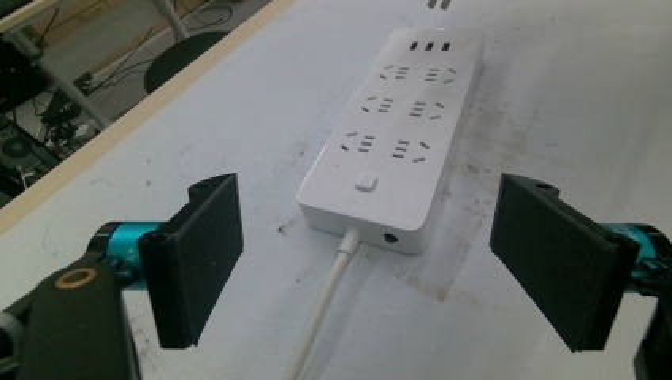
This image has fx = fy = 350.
> Is the surface at (84, 214) nearer than 6.1 inches to the camera or not? Return a boolean.
False
> The surface at (114, 100) closer than the surface at (371, 228)? Return a boolean.
False
> From this vantage point, how far off is the surface at (152, 122) (inches)? Leave out the unit.
15.2
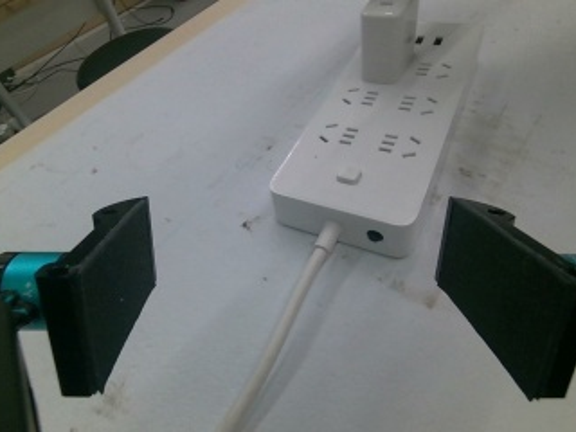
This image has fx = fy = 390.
> Is the surface at (159, 299) nearer than 4 inches to the camera or not? Return a boolean.
False
> The surface at (522, 54) closer than the surface at (261, 247)? Return a boolean.
False
> From this vantage point, how far off is the surface at (243, 360) (inches)? Leave out the unit.
7.9
